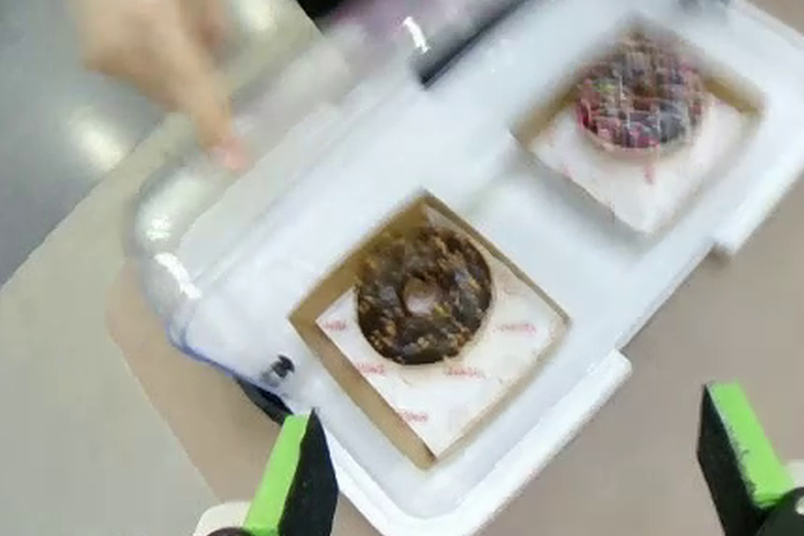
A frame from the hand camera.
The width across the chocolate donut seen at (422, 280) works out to 3.5 inches.
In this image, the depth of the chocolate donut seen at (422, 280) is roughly 17.2 inches.
